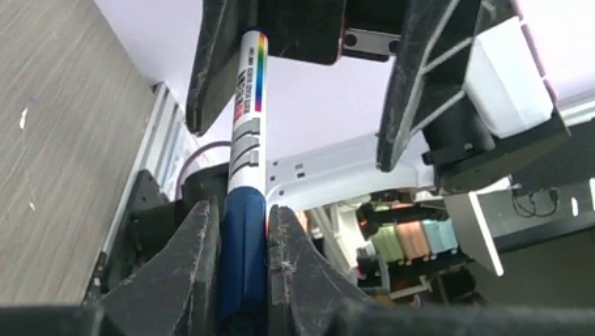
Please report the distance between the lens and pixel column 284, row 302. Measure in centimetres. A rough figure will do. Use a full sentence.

In this image, the depth of pixel column 284, row 302 is roughly 8 cm.

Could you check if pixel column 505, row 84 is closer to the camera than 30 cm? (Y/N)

N

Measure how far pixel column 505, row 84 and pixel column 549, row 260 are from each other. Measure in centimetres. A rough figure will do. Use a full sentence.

The distance of pixel column 505, row 84 from pixel column 549, row 260 is about 576 cm.

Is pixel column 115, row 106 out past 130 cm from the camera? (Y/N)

N

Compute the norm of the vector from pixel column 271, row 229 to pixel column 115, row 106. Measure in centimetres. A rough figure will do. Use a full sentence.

Pixel column 271, row 229 and pixel column 115, row 106 sit about 63 cm from each other.

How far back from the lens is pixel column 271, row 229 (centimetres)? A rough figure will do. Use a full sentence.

Pixel column 271, row 229 appears at a camera distance of 12 cm.

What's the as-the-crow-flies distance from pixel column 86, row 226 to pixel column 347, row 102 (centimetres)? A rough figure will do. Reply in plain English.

Straight-line distance, pixel column 86, row 226 to pixel column 347, row 102: 47 cm.

